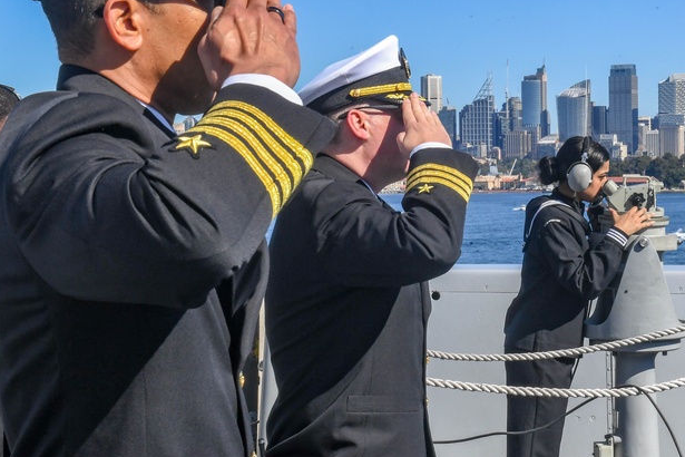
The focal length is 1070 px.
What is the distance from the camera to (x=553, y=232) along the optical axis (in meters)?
4.80

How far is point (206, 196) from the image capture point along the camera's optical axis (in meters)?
1.31

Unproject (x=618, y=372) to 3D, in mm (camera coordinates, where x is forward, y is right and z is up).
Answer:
(3862, 999, -522)

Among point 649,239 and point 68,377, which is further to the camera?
point 649,239

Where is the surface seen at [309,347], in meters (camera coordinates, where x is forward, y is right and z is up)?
(2.82, -0.09, -0.31)

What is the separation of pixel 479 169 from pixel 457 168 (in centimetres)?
18

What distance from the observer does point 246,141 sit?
55.7 inches

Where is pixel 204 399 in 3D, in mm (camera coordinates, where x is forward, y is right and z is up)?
(1567, -199, -247)

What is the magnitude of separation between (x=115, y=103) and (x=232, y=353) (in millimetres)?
441

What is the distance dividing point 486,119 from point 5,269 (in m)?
52.2

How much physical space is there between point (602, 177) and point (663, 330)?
1595mm

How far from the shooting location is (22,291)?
1483 millimetres

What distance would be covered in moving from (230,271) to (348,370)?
4.80 feet

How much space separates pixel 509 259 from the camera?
1390 inches

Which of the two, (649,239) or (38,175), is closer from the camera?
(38,175)

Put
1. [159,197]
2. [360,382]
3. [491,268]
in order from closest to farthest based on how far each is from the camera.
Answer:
[159,197] < [360,382] < [491,268]

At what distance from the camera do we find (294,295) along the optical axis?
9.34 ft

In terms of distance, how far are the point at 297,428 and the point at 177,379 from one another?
1.29 meters

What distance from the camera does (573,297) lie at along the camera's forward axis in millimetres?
4823

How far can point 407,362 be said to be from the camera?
283 cm

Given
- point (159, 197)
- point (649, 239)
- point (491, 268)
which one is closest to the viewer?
point (159, 197)

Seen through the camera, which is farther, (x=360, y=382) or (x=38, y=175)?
(x=360, y=382)

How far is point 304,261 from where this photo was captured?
9.23ft
